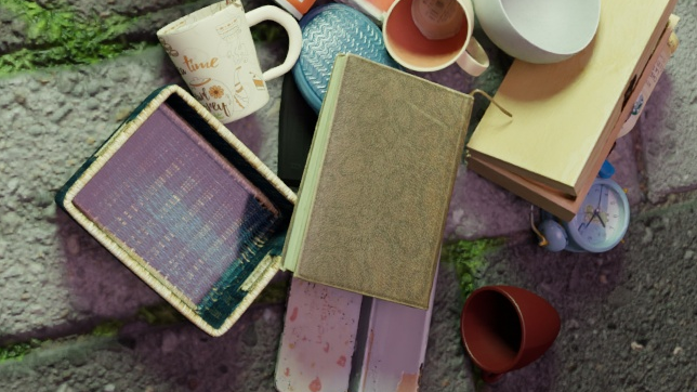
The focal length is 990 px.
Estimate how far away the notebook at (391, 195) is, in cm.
92.5
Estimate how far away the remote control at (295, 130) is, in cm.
97.0
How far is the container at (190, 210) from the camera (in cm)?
89.2
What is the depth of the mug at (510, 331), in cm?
103.0
